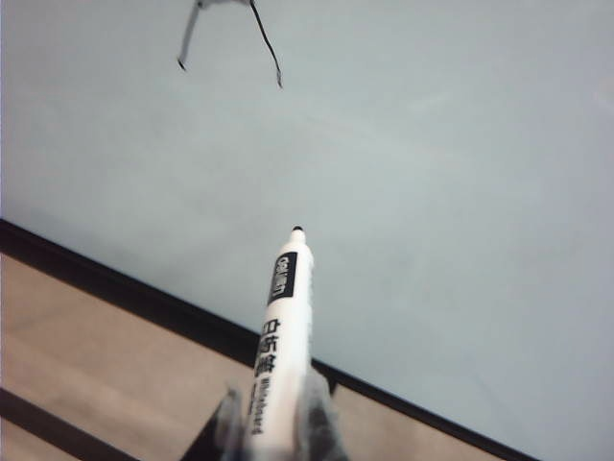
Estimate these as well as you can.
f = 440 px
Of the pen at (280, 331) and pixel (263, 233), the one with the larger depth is pixel (263, 233).
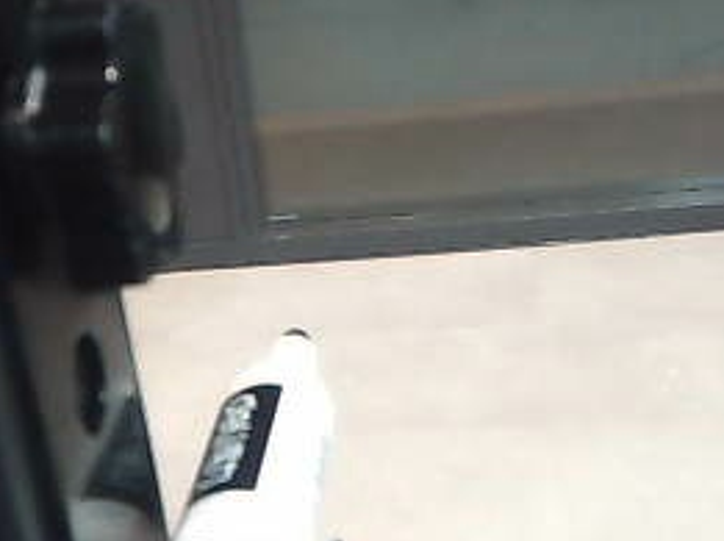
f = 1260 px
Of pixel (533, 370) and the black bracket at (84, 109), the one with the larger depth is pixel (533, 370).
